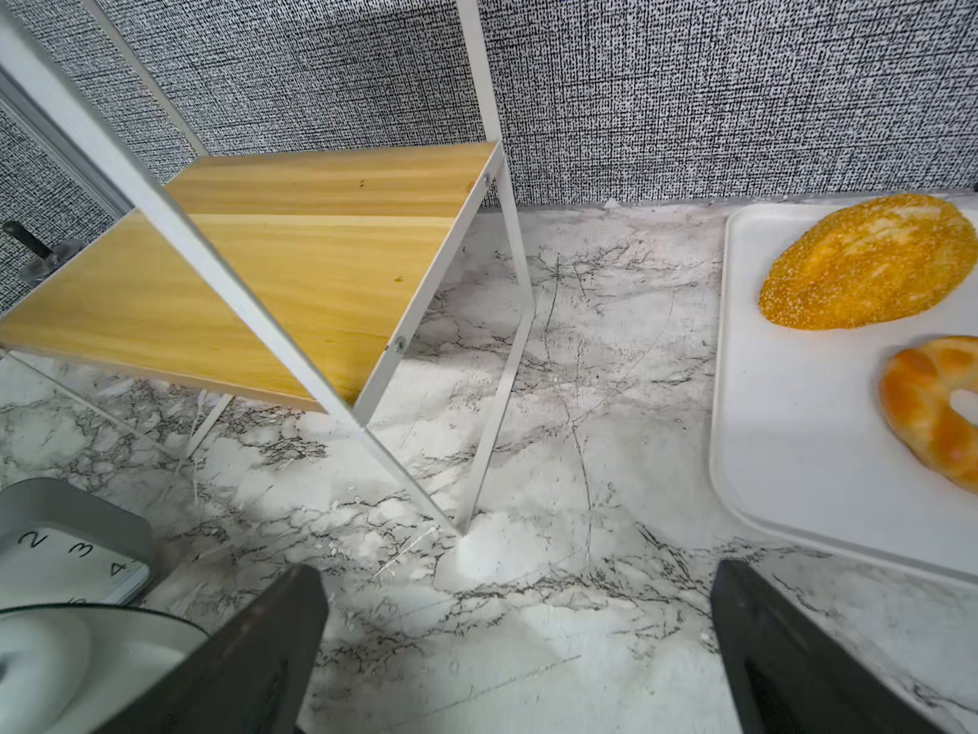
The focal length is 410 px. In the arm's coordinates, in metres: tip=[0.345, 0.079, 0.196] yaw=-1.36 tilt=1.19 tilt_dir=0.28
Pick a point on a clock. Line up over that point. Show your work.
Clock: pixel (49, 546)
Spot straight below the gripper: (578, 682)
Error right in the picture ≈ -0.327 m
Error up in the picture ≈ 0.061 m
Picture right, in the arm's axes = (cos(yaw), sin(yaw)) = (cos(-1.36), sin(-1.36)) = (0.209, -0.978)
Picture up, in the arm's axes = (-sin(yaw), cos(yaw)) = (0.978, 0.209)
Move = error right × picture right + error up × picture up = -0.327 × (0.209, -0.978) + 0.061 × (0.978, 0.209) = (-0.009, 0.333) m
Goal = tip + move = (0.345, 0.079) + (-0.009, 0.333) = (0.336, 0.412) m
Length of the move = √((-0.009)² + 0.333²) = 0.333 m
Lined up before moving (within 0.02 m)? 0.333 ≥ 0.02, so no
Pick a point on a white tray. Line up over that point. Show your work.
White tray: pixel (815, 472)
Spot straight below the gripper: (578, 682)
Error right in the picture ≈ 0.166 m
Error up in the picture ≈ 0.103 m
Picture right, in the arm's axes = (cos(yaw), sin(yaw)) = (cos(-1.36), sin(-1.36)) = (0.209, -0.978)
Picture up, in the arm's axes = (-sin(yaw), cos(yaw)) = (0.978, 0.209)
Move = error right × picture right + error up × picture up = 0.166 × (0.209, -0.978) + 0.103 × (0.978, 0.209) = (0.135, -0.141) m
Goal = tip + move = (0.345, 0.079) + (0.135, -0.141) = (0.480, -0.062) m
Length of the move = √(0.135² + (-0.141)²) = 0.195 m
Lined up before moving (within 0.02 m)? 0.195 ≥ 0.02, so no
